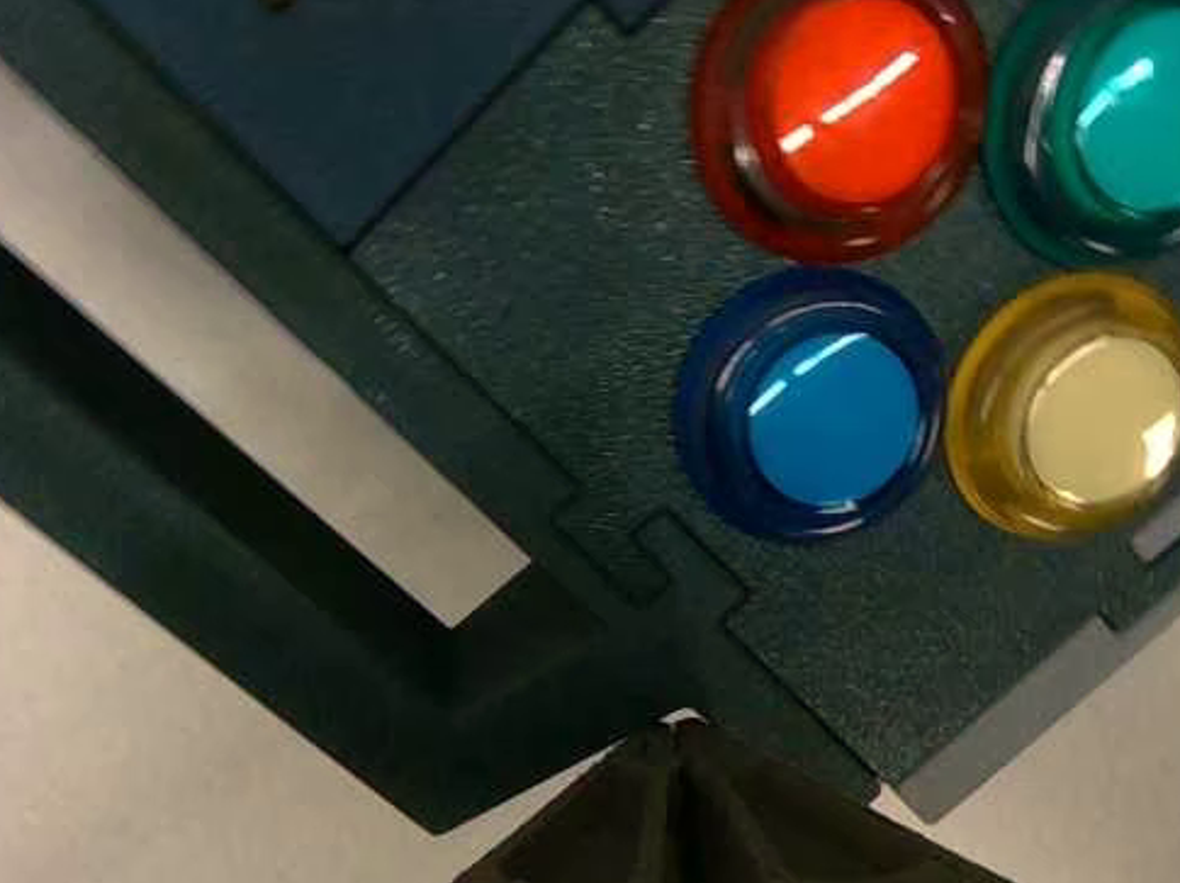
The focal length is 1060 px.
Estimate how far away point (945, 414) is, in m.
0.121
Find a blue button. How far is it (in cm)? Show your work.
Position in the image: (833, 412)
Endpoints: (826, 333), (841, 503)
Apparent size = √((841 - 826)² + (503 - 333)²) = 171 px
Physical size ≈ 1.9 cm
Distance from the camera = focal length · physical size / apparent size = 1060 · 1.9 / 171 = 11.8 cm
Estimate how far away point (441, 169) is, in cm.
10.6
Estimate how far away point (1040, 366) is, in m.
0.116
